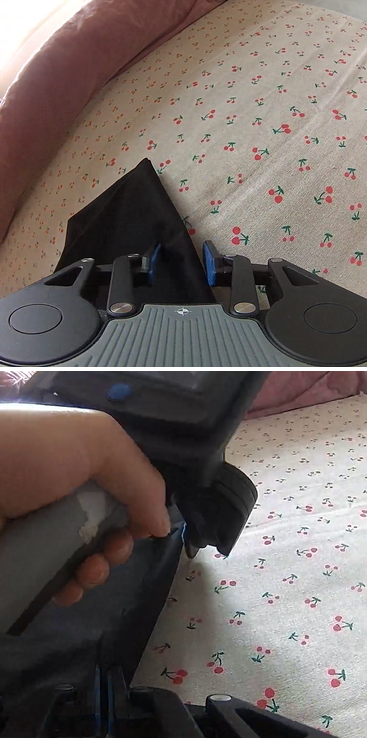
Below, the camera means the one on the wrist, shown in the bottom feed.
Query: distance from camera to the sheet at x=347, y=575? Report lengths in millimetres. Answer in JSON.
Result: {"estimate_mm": 249}
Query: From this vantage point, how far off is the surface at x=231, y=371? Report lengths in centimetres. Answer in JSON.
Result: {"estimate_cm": 13.9}
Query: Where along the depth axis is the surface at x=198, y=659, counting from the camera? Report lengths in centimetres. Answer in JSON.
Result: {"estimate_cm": 22.2}
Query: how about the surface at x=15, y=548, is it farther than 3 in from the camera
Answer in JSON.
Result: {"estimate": true}
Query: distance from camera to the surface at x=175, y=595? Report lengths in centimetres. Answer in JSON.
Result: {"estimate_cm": 27.9}
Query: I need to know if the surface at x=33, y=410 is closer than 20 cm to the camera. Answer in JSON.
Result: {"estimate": true}
